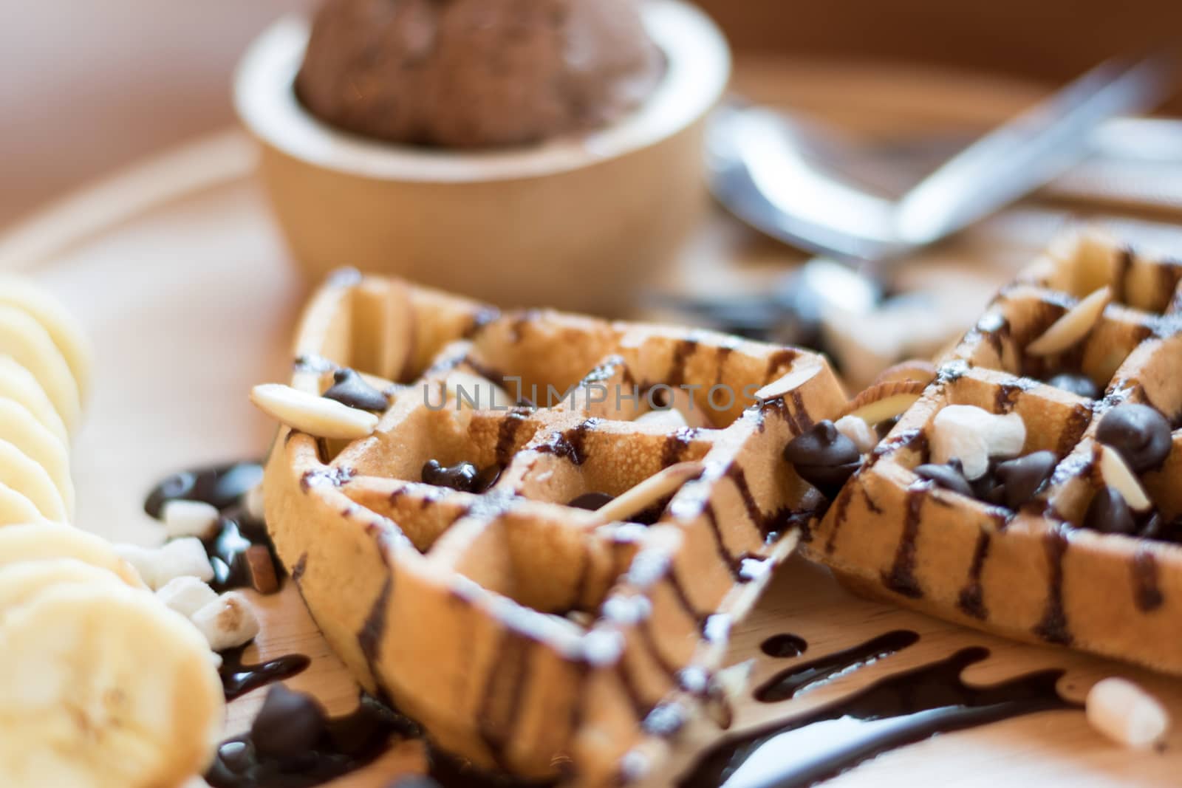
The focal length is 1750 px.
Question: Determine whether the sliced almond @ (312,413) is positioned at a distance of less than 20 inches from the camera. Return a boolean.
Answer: True

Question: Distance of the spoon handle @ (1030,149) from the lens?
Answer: 32.4 centimetres.

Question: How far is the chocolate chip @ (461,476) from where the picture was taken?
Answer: 22.9 centimetres.

